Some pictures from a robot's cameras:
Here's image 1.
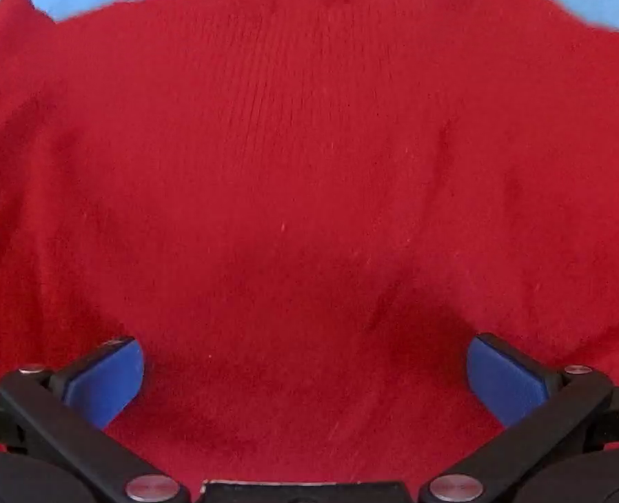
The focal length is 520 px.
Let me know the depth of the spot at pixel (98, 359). The spot at pixel (98, 359) sits about 111 millimeters away.
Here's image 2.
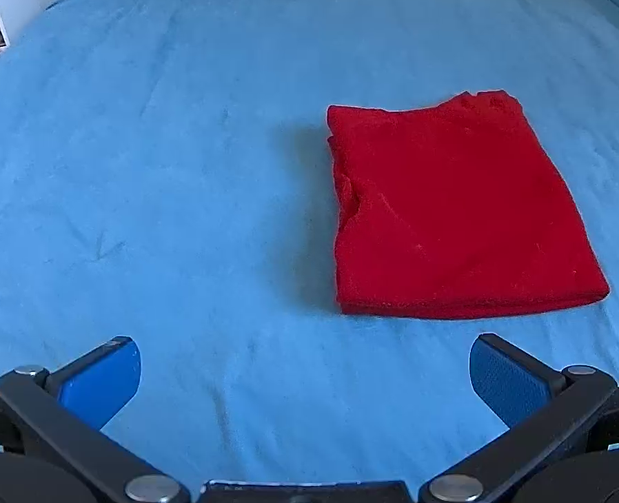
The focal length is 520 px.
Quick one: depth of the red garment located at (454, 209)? Roughly 448 millimeters.
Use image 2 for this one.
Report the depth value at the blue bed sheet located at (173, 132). 561 millimeters or so.
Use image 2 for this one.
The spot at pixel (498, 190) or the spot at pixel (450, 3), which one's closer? Should be the spot at pixel (498, 190).
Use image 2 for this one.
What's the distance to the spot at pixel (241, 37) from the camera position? The depth is 716 millimeters.
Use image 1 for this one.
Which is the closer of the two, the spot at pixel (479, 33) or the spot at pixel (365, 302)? Looks like the spot at pixel (365, 302).
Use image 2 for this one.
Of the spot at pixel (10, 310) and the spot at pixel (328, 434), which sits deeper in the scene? The spot at pixel (10, 310), it's more distant.
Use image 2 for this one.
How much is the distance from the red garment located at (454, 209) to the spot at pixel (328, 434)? I'd say 233 millimeters.
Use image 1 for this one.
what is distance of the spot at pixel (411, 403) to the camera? 141 millimeters from the camera.
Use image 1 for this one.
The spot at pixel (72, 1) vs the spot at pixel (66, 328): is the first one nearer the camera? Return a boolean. False
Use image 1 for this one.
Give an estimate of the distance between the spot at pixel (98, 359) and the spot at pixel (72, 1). I'd say 187 millimeters.
